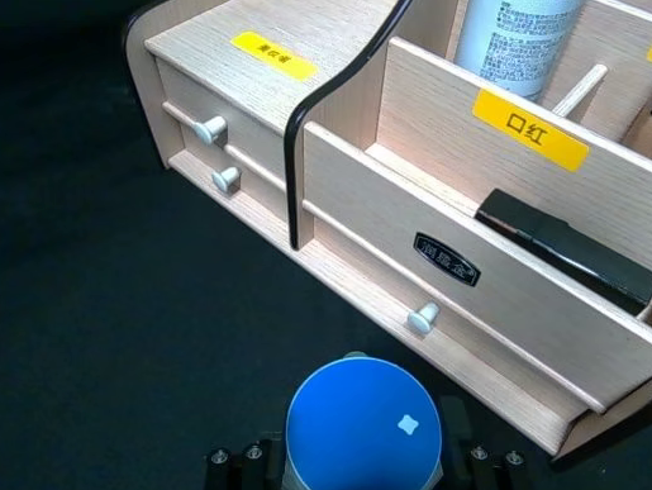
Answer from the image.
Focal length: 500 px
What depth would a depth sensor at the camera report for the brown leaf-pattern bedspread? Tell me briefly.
I can't find the brown leaf-pattern bedspread in this picture.

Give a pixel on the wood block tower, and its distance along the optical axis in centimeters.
This photo doesn't show any wood block tower.

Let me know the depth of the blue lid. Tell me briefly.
I'd say 17 cm.

